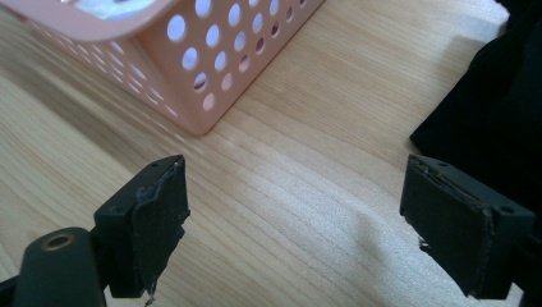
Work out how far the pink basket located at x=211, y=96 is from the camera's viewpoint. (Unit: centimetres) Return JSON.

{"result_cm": 14.3}

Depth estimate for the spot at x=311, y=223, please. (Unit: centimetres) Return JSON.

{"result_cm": 13.6}

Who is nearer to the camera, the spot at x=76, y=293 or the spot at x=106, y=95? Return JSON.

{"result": "spot at x=76, y=293"}

